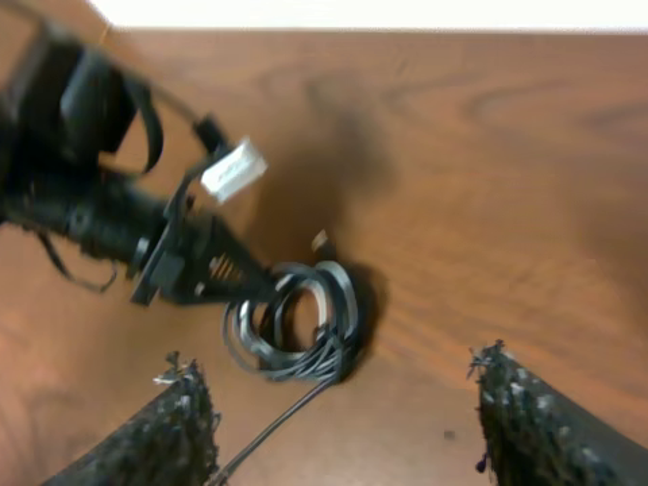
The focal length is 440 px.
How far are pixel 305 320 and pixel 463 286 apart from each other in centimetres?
13.3

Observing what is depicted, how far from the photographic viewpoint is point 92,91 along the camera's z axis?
10.36 inches

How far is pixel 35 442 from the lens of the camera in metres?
0.454

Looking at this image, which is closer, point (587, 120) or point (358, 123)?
point (587, 120)

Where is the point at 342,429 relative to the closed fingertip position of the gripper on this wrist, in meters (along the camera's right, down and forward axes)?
(0.012, 0.104, 0.228)

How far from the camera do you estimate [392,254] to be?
14.55 inches

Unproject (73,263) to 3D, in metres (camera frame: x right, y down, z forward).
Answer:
(-0.321, 0.027, 0.564)

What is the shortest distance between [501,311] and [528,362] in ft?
0.128

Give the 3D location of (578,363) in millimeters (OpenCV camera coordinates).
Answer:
(163, 77, 275)

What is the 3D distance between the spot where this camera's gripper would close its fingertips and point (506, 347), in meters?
0.242

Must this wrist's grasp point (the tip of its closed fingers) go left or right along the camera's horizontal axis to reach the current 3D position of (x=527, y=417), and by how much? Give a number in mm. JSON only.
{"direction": "right", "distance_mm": 32}

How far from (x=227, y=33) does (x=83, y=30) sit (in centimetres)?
38.6

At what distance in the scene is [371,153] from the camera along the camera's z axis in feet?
1.405

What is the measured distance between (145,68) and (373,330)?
621 millimetres

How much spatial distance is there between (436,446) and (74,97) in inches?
12.46

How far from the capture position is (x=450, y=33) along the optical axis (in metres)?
0.456

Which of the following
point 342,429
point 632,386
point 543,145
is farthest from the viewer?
point 543,145

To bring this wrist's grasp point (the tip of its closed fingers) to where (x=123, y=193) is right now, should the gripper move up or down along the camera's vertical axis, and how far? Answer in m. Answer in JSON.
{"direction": "up", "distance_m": 0.067}

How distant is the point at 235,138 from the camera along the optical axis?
0.533m

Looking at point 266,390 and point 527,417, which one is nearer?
point 527,417

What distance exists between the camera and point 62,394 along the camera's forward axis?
466 mm

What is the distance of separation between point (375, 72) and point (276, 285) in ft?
0.887

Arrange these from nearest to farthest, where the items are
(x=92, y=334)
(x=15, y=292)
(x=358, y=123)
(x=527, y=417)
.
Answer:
(x=527, y=417) < (x=358, y=123) < (x=92, y=334) < (x=15, y=292)

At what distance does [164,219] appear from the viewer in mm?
297

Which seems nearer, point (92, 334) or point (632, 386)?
point (632, 386)

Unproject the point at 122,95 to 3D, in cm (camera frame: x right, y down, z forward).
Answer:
(-12.6, -9.2, 27.4)

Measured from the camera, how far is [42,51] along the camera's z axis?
0.819 ft
